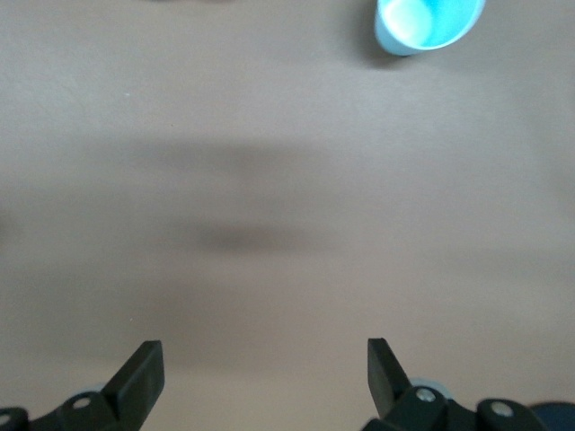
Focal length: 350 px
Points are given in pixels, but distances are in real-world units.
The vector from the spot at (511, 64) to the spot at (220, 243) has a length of 362 mm.
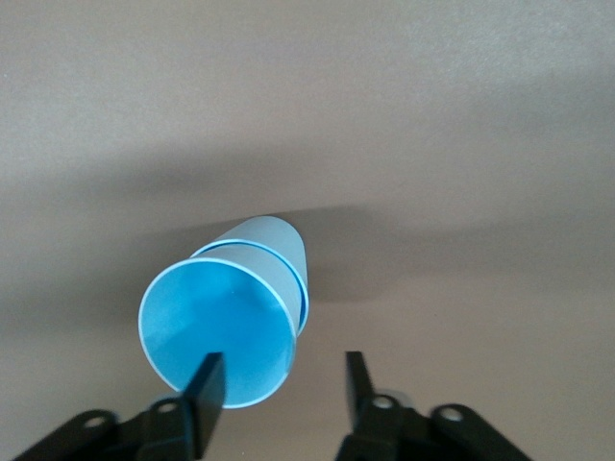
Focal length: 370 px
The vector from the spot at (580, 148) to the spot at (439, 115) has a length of 96 mm.
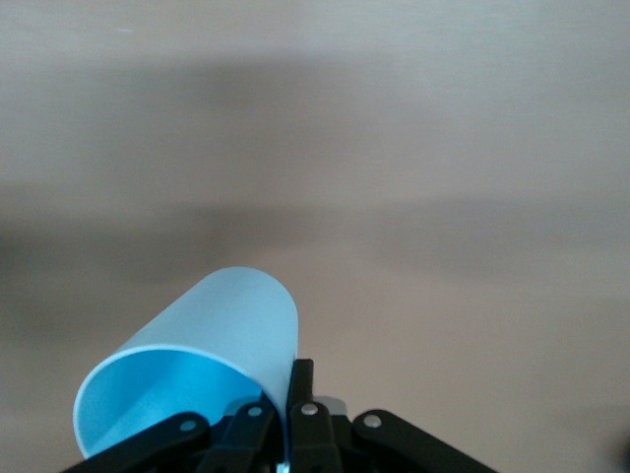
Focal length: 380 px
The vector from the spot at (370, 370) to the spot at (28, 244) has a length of 342 mm.
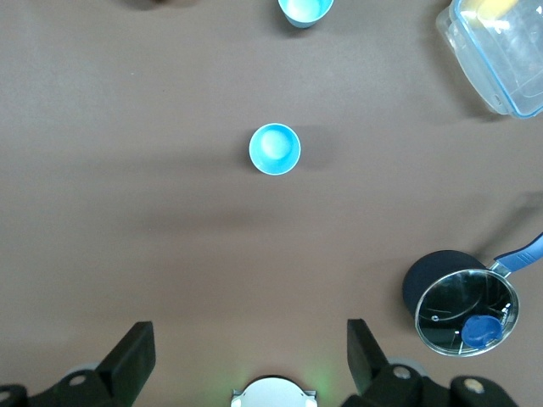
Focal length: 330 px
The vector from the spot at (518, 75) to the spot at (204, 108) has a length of 487 mm.
